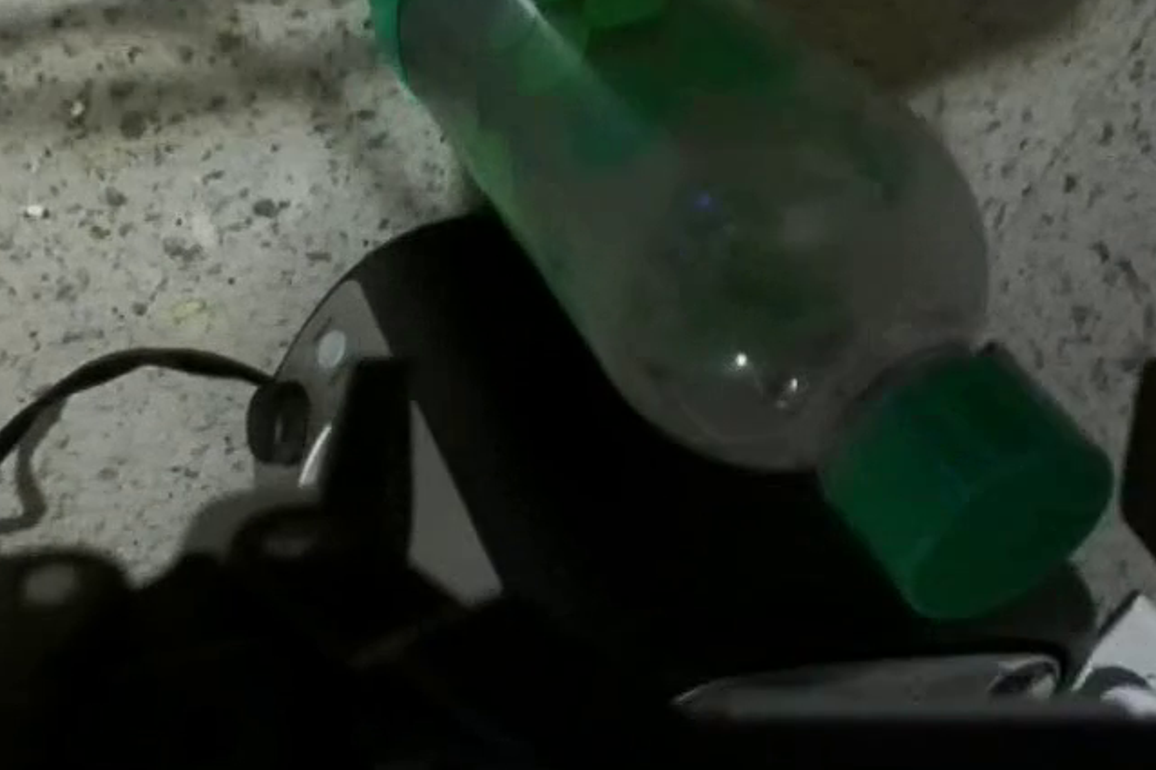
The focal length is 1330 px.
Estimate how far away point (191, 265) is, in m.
0.438
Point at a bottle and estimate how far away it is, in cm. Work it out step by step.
Location: (734, 203)
Opposite edges: (606, 372), (845, 72)
Size in the image = √((845 − 606)² + (372 − 72)²) = 384 px
Real size ≈ 7.6 cm
Distance = focal length × real size ÷ size in the image = 1330 × 7.6 ÷ 384 = 26.3 cm
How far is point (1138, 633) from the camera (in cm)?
52.7
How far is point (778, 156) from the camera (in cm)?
24.9
